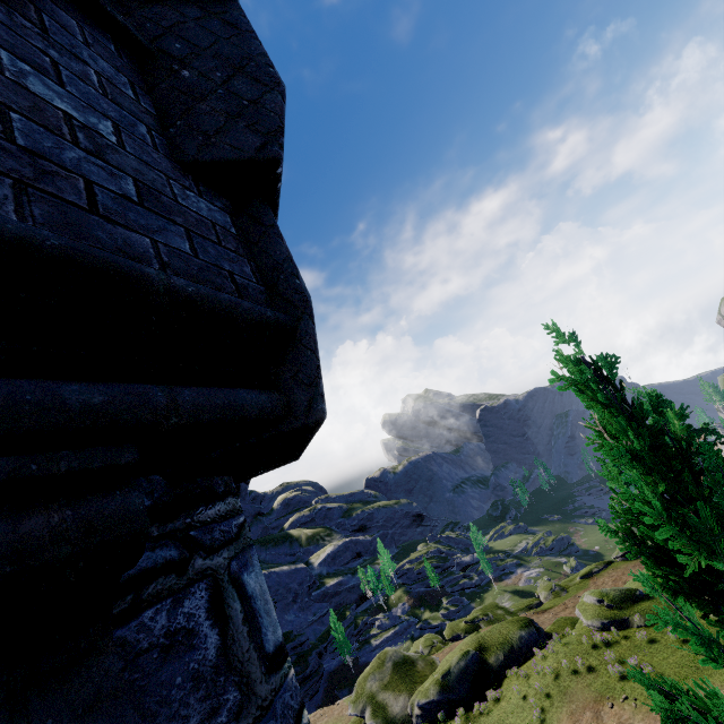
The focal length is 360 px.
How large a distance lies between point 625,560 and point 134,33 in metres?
77.4

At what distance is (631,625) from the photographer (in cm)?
2455

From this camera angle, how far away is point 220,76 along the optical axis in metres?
2.05

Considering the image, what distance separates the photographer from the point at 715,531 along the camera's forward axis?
3.89m

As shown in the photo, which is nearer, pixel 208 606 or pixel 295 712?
pixel 208 606

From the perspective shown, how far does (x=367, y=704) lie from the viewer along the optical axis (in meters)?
33.9

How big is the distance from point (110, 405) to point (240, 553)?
3.24 ft

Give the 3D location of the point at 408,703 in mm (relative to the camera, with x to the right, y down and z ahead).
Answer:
(4146, 30121, 31969)

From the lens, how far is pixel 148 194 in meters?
1.41

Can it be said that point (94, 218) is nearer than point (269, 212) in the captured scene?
Yes

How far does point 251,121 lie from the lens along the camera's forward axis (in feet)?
6.44

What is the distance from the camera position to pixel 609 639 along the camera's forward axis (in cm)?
2417

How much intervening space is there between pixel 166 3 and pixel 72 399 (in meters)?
2.67

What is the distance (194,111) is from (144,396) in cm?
166

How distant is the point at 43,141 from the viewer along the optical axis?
1.10 m

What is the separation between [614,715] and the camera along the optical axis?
65.7ft

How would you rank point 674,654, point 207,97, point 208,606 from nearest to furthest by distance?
point 208,606, point 207,97, point 674,654

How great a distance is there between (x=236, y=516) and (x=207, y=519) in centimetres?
25

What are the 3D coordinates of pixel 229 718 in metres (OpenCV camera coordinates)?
(-0.43, 1.16, 1.18)

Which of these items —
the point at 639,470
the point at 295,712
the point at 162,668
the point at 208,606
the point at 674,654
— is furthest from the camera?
the point at 674,654

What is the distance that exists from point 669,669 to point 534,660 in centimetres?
888

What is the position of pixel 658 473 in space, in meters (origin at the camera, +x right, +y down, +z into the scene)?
(3.29, 1.23, 4.01)

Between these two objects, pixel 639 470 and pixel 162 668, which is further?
pixel 639 470
